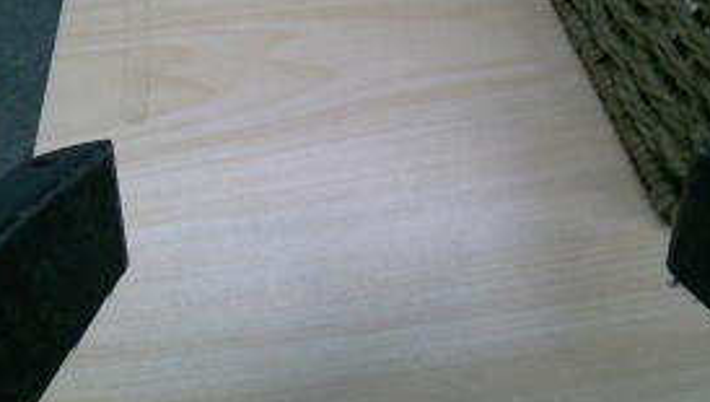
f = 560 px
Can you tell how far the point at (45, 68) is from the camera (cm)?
103.9
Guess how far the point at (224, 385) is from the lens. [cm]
14.6
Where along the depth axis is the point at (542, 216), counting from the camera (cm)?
16.4
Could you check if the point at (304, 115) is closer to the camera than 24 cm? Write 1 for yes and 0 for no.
1
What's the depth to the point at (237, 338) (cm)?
15.2
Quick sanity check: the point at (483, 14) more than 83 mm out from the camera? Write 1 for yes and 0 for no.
1
